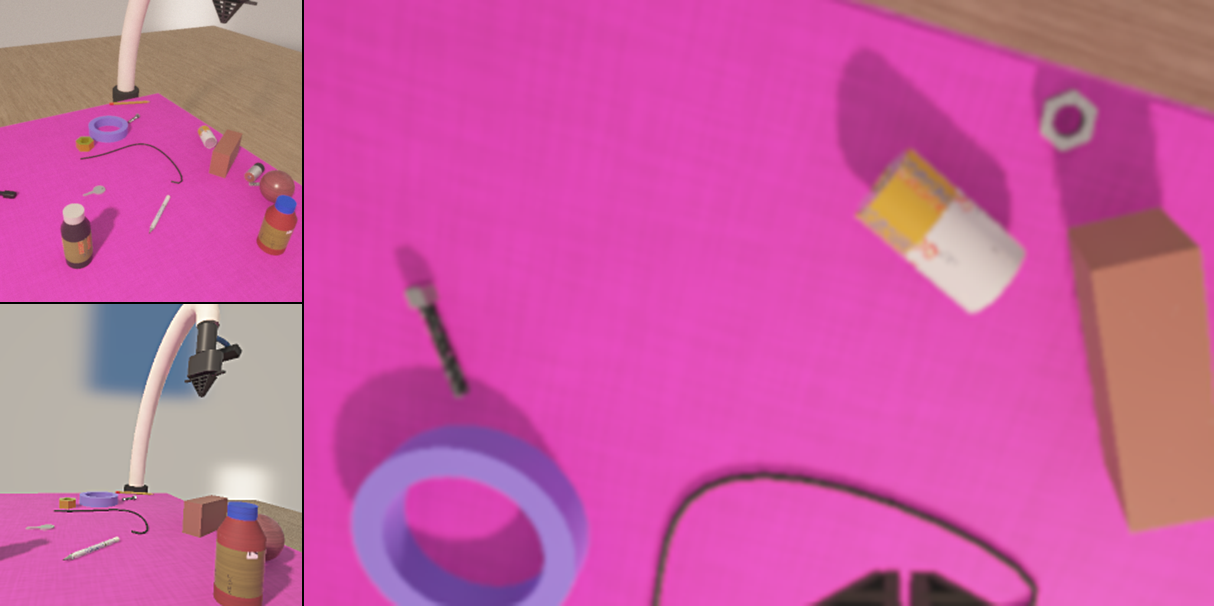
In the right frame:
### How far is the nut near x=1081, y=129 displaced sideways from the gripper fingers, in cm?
right 7.3 cm

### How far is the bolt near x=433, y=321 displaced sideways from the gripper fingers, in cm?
left 19.6 cm

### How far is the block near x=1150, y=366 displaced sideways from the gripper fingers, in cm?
right 9.7 cm

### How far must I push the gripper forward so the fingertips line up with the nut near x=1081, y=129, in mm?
282 mm

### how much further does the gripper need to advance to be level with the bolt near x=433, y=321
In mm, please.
289 mm

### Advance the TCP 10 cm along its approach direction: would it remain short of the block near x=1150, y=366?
yes

